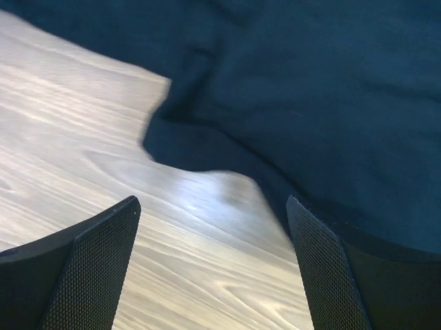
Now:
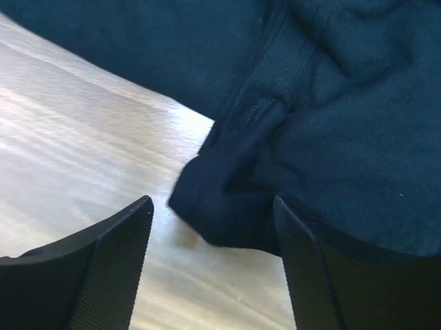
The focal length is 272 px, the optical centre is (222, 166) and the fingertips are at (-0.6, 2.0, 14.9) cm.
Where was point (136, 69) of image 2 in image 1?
[116, 49]
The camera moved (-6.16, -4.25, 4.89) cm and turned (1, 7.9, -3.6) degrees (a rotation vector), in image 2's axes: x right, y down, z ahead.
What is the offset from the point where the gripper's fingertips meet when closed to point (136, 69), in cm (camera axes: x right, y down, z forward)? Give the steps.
Match in image 1: (116, 49)
Lens distortion: small
Without the rotation = (116, 49) rotated by (-1, -7.9, 3.6) degrees = (79, 39)
Shift in x = 79 - 136 = -57 px
Pixels from centre = 79 - 222 = -143 px
Depth = (focal length · move right - pixels from centre · move ahead) / shift = (272 · (-6.16) - (-143) · 4.89) / (-57) = (-1675.52 - (-699.27)) / (-57) = -976.25 / (-57) = 17.1 cm
Right of the camera = (x - centre x) · depth / focal length = (136 - 222) · 17.1 / 272 = -5.4 cm
Down from the camera = (y - centre y) · depth / focal length = (69 - 166) · 17.1 / 272 = -6.1 cm
Offset = (right, down, depth) - fingertips = (-5.4, -6.1, 17.1) - (-0.6, 2.0, 14.9) = (-4.8, -8.1, 2.2) cm
If I closed now, would that point be between the fingertips? no
